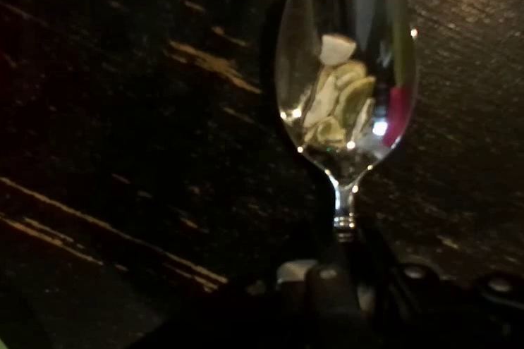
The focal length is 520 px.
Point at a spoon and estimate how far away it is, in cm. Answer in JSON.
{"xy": [346, 58], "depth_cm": 15.3}
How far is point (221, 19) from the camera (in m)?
0.168
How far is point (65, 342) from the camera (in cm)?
18.0
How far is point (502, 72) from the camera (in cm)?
16.9
